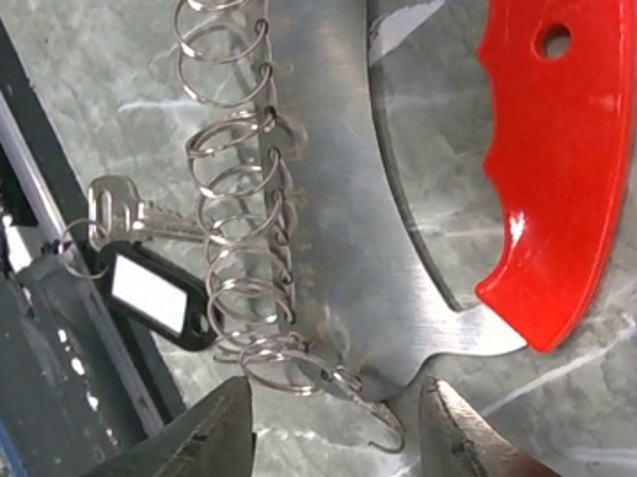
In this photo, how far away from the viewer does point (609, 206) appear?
0.13 m

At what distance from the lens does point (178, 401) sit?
218mm

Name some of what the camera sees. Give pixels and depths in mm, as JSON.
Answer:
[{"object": "silvery plate", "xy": [336, 187], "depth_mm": 169}, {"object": "black tag", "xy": [153, 295], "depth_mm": 208}, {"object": "keys", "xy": [123, 213], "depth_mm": 214}, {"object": "red crescent", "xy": [558, 98], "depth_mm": 132}]

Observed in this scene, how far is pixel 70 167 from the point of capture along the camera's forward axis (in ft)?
0.76

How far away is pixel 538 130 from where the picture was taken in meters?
0.14

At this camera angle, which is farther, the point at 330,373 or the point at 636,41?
the point at 330,373

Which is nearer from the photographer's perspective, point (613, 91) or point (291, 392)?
point (613, 91)

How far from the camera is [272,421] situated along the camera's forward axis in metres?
0.19

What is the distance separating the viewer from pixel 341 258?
171 millimetres

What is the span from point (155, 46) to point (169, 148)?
1.08 inches

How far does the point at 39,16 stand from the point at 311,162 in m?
0.11

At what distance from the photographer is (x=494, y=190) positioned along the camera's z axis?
14.6 cm

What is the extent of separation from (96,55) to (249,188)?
68 mm

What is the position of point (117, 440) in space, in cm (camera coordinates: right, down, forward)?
(-6.7, 6.8, 23.1)

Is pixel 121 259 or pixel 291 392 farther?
pixel 121 259

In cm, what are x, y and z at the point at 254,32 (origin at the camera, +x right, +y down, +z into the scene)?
(-1.6, -5.0, 17.9)

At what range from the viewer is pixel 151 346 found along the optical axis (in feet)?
0.73

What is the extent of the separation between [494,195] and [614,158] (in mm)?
27
